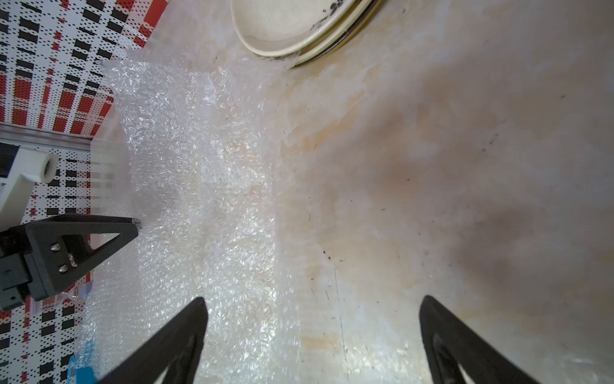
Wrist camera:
how far away is the point at (553, 87) from the camera in this shot
(in mm)
That's 99 mm.
how far away is the point at (295, 294) from the camera in this shot
(in mm)
That's 173 mm.
how far away is the point at (307, 360) from the camera in this shot
(in mm)
That's 164 mm.
how far away is the point at (410, 46) from the camera in this shot
(in mm)
That's 136 mm.
how far away is the point at (275, 116) from the camera in this shot
(in mm)
That's 199 mm.
